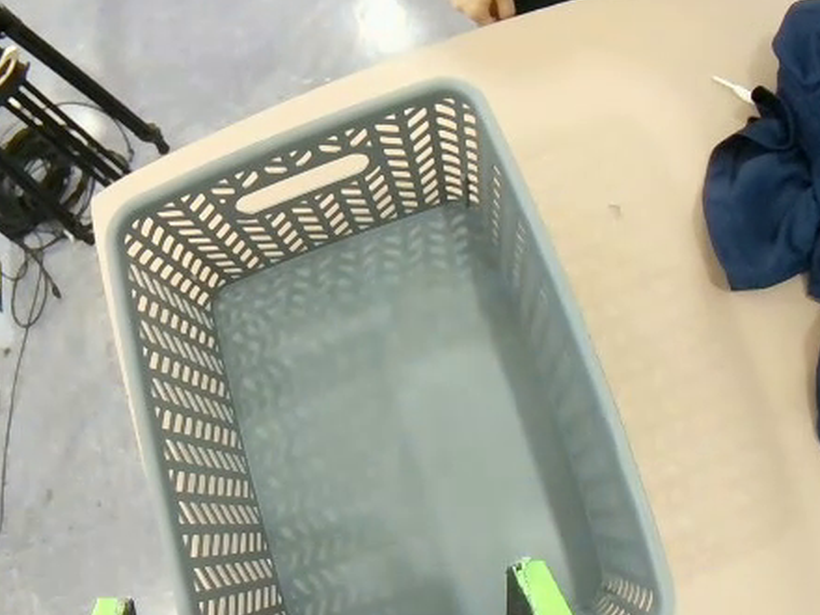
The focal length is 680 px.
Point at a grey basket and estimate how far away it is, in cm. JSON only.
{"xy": [377, 416], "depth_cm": 43.2}
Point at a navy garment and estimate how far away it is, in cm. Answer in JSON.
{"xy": [819, 191], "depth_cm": 34.8}
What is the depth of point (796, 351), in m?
0.37
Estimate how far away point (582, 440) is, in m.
0.34
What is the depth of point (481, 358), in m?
0.42
